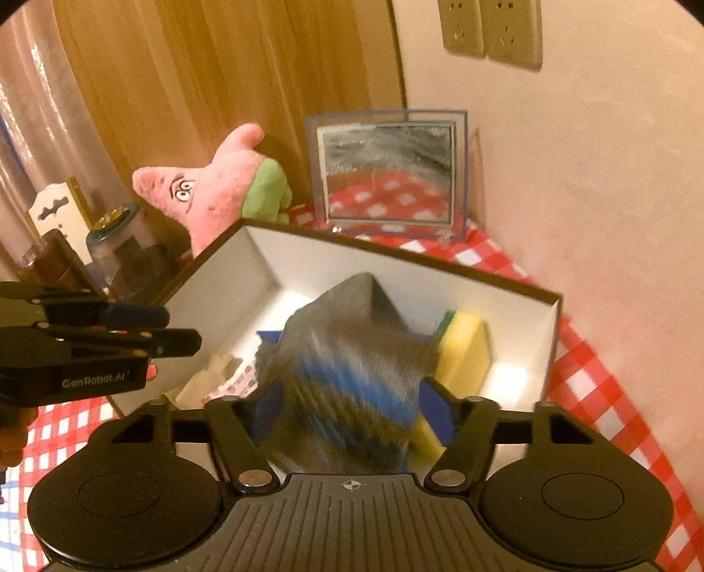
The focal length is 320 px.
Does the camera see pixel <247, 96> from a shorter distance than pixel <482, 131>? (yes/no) no
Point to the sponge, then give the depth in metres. <466, 352>, 0.24 meters
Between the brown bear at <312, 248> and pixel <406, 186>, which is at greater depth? I don't see a brown bear.
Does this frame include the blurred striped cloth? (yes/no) yes
